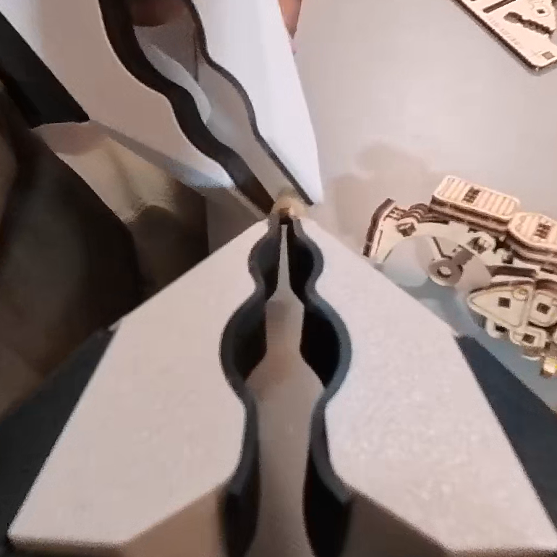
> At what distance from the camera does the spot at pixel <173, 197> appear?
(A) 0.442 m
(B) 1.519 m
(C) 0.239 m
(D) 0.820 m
(C)
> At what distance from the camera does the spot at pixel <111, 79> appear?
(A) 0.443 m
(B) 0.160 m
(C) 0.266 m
(B)
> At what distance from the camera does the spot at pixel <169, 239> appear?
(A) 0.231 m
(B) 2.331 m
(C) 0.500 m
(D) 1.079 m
(A)
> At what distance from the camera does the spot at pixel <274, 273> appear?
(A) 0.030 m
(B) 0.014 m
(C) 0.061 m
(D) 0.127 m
(D)
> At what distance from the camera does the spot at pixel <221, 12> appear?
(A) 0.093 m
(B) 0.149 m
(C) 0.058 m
(B)
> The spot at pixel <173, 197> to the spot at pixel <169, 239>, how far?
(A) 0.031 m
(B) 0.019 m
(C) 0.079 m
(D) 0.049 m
(B)
